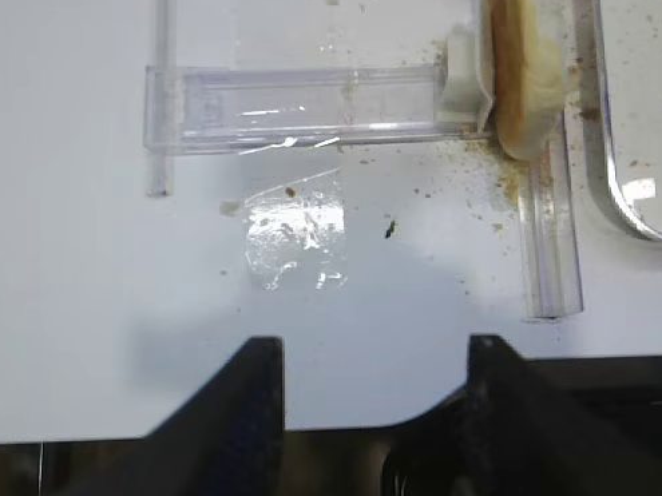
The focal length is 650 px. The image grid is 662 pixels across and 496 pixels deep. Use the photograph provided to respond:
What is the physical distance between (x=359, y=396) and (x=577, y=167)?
0.458 ft

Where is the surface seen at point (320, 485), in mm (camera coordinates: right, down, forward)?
(-4, 101, 282)

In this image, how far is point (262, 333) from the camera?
0.285 meters

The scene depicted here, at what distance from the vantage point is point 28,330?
0.291 m

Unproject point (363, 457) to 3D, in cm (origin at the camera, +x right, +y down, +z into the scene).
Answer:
(1.4, 8.9, 27.9)

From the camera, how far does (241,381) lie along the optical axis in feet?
0.323

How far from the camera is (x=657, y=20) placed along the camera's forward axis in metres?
0.293

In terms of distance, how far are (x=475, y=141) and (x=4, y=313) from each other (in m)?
0.219

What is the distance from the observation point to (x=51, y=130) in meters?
0.306

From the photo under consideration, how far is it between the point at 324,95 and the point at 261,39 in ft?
0.133

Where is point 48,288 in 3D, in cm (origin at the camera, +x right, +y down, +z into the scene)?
(-12.1, 1.7, 29.3)

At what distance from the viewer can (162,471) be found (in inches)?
2.97

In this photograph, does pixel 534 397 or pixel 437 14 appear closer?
pixel 534 397

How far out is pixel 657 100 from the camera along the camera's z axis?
28.7 cm

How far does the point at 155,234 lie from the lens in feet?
0.966

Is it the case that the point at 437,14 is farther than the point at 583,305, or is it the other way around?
the point at 437,14

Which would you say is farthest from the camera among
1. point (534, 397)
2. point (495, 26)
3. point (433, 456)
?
point (433, 456)

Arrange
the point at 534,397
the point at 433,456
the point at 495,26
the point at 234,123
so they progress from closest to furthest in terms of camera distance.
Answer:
the point at 534,397, the point at 495,26, the point at 433,456, the point at 234,123

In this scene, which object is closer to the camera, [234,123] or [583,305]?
[583,305]

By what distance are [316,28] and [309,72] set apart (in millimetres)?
22

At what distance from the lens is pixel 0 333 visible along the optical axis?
29.2 centimetres

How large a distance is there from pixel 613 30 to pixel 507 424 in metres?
0.261

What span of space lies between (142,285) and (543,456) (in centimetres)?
24.0
